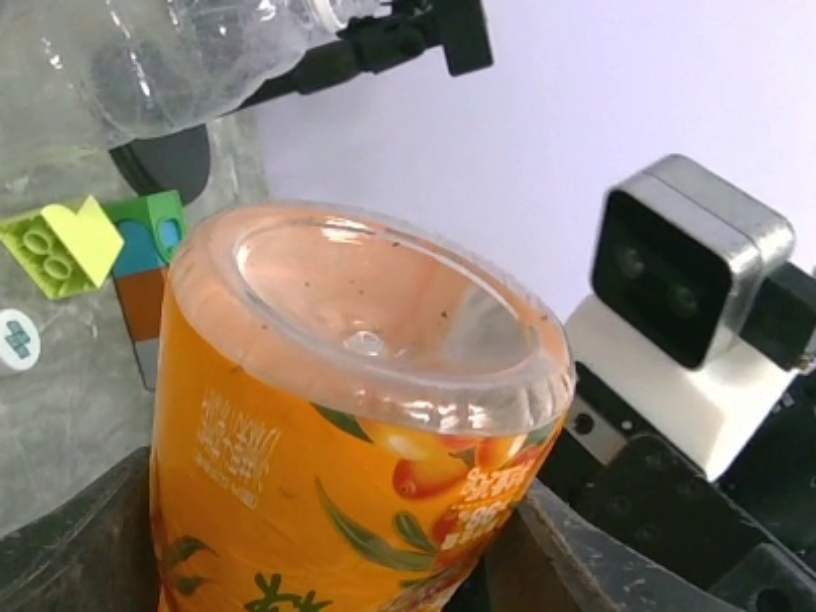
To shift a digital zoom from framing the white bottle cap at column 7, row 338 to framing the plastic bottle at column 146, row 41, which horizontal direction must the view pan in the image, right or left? right
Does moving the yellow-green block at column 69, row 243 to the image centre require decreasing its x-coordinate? no
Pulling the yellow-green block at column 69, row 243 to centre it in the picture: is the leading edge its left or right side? right
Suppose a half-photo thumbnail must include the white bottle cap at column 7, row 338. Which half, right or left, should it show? left
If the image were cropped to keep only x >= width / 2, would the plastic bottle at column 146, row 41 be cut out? yes
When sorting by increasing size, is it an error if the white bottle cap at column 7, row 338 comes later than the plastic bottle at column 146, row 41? yes
